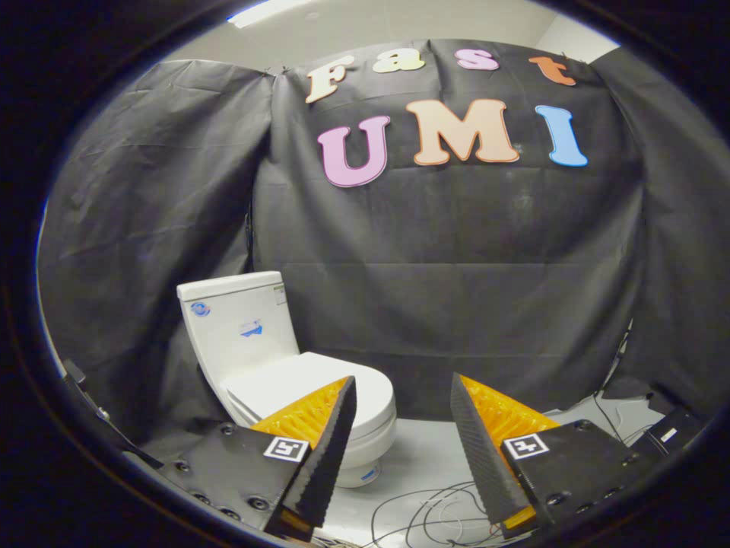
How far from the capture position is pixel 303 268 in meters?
0.961

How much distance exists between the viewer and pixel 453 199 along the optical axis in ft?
2.340

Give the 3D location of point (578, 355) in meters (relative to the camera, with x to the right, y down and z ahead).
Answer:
(0.730, 0.329, 0.585)

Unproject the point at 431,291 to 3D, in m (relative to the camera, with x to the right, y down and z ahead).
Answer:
(0.217, 0.067, 0.794)

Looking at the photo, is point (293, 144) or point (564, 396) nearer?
point (564, 396)

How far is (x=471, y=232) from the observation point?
28.14 inches

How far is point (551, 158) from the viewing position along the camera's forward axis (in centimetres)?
55.1

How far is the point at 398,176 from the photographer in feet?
2.506

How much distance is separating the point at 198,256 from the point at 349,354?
0.727 metres

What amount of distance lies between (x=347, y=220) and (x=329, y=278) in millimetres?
253

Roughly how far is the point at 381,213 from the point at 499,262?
0.431 meters

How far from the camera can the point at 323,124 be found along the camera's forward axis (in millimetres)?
829

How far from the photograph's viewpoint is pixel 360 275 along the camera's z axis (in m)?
0.887

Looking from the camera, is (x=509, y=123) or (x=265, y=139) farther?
(x=265, y=139)

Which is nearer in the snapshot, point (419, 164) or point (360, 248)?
point (419, 164)

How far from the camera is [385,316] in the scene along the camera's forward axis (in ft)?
2.838

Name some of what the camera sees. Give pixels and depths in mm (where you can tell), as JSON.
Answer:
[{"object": "pale floor", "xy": [425, 449], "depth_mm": 579}, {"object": "tank", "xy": [235, 323], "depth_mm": 620}, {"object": "white toilet", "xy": [257, 358], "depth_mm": 658}, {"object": "dark box", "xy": [664, 434]}, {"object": "dark bar", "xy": [93, 411]}]

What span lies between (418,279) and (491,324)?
0.991ft
